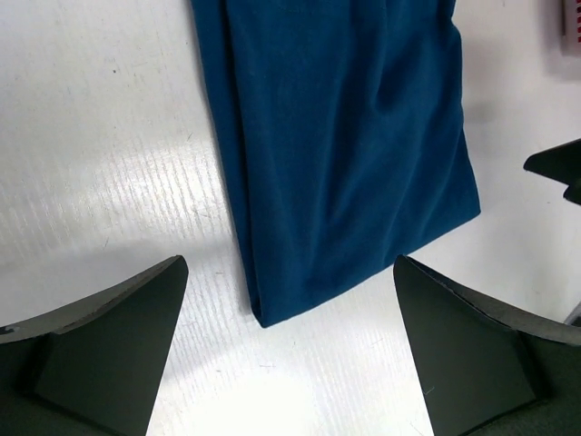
[request] Must the jaws be moved left so they line up with the navy cloth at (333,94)?
A: Yes
B: No
[reply] B
[request] What's the distance to the navy cloth from the camera position?
A: 640 mm
B: 367 mm
C: 211 mm
D: 1116 mm
[reply] C
